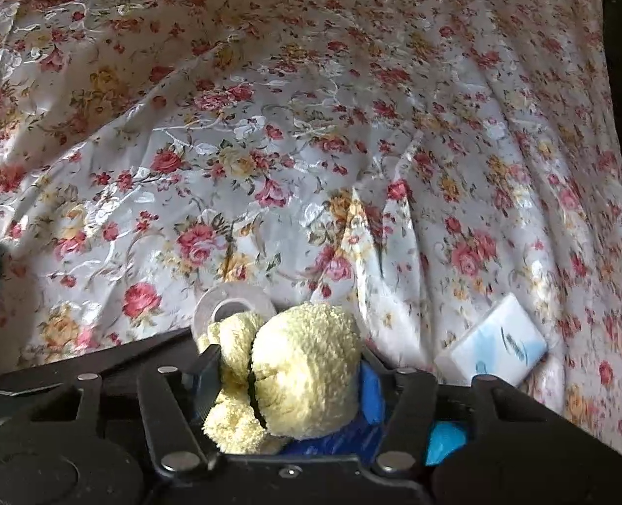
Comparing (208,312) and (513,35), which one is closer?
(208,312)

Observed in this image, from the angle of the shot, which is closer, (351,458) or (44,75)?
(351,458)

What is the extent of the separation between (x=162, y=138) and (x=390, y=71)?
0.28 meters

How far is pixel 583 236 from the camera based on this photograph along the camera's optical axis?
1.035ft

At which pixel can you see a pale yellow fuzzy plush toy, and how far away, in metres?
(292, 370), 0.118 metres

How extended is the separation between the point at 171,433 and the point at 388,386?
0.209ft

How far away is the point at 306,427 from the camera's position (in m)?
0.12

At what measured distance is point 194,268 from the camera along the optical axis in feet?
0.74

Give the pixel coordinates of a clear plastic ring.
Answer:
(233, 309)

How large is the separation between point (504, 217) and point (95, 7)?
433 mm

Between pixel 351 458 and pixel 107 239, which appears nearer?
pixel 351 458

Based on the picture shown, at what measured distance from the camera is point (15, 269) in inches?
7.46

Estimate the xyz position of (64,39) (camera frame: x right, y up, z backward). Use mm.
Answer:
(-206, 187, -220)

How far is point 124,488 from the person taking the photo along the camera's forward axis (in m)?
0.05

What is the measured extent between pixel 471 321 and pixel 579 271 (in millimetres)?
165

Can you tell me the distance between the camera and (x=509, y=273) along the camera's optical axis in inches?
10.78

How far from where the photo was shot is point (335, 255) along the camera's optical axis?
24.8 centimetres

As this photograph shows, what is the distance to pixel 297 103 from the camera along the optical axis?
318 millimetres

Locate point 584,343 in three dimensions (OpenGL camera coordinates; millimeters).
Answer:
(246, -77, -252)
